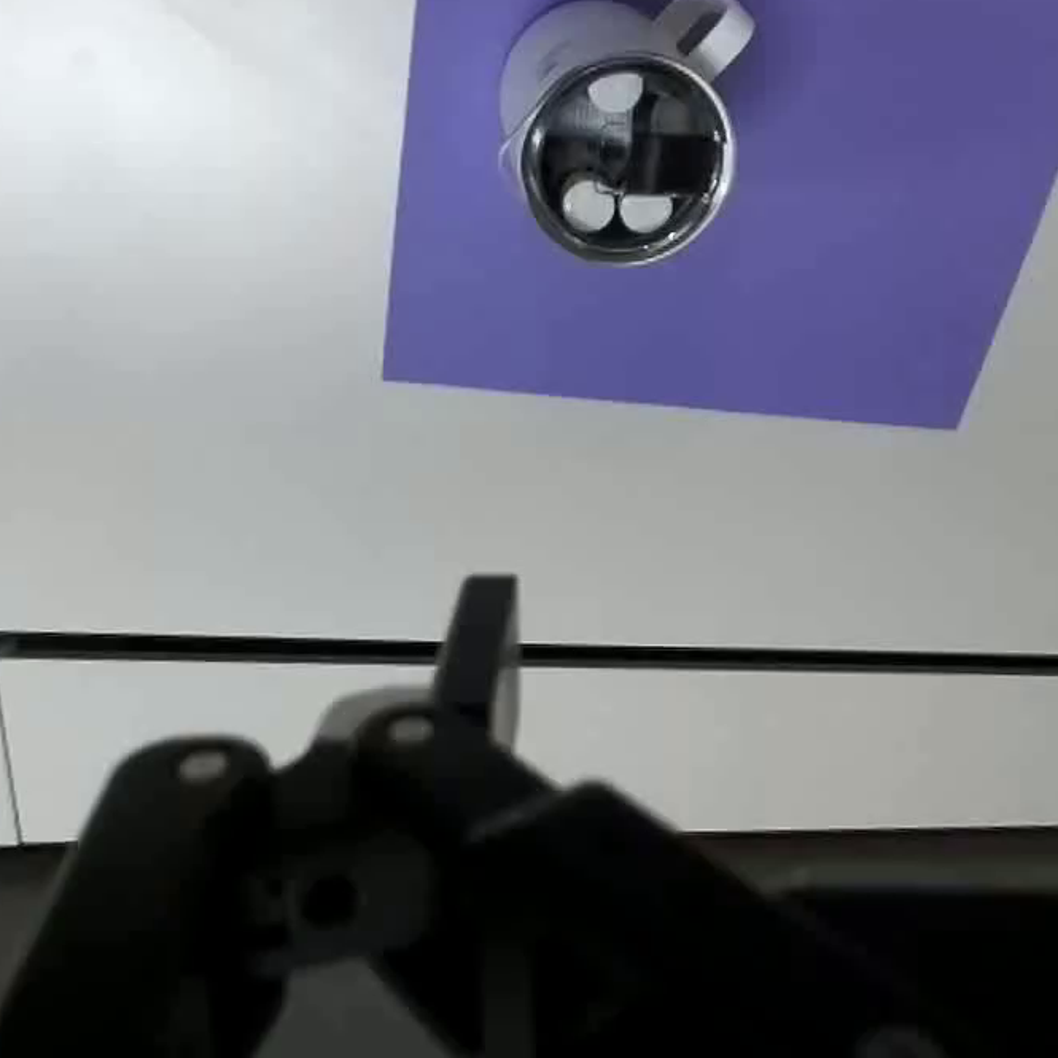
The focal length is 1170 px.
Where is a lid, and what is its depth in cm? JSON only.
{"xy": [630, 137], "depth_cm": 46.1}
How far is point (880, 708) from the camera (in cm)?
80.4
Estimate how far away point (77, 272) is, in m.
0.540
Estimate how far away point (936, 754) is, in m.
0.842
